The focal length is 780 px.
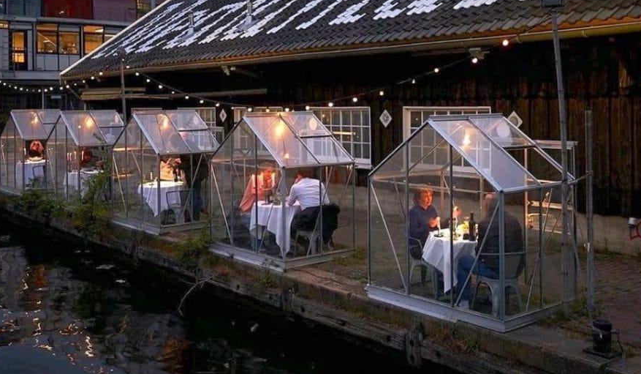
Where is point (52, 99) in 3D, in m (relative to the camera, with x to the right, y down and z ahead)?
(-15.18, -4.98, 44.31)

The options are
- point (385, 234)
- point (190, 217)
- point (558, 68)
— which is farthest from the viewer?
point (190, 217)

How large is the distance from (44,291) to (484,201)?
8043 mm

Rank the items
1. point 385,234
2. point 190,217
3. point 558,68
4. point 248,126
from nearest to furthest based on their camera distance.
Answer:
point 558,68, point 385,234, point 248,126, point 190,217

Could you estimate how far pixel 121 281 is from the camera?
542 inches

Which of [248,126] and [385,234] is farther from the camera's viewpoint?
[248,126]

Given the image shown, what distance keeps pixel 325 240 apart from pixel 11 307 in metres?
4.98

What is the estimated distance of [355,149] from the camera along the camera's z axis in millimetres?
16150

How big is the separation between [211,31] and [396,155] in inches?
486

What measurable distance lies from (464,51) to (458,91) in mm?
937

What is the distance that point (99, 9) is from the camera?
150 ft

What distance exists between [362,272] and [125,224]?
6245 millimetres

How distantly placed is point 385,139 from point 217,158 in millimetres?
3809

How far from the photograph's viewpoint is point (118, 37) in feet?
89.8

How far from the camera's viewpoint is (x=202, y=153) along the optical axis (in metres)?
14.8

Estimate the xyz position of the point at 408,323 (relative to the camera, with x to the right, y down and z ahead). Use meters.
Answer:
(1.01, 1.56, 9.00)

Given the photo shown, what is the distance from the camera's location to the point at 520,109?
1240 centimetres

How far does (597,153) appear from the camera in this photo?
450 inches

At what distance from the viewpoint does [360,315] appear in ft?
31.4

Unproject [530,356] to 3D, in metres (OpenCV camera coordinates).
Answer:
(2.03, 1.63, 7.57)

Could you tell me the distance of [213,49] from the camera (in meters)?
18.6

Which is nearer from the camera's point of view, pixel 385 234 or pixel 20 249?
pixel 385 234

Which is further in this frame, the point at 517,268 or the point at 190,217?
the point at 190,217
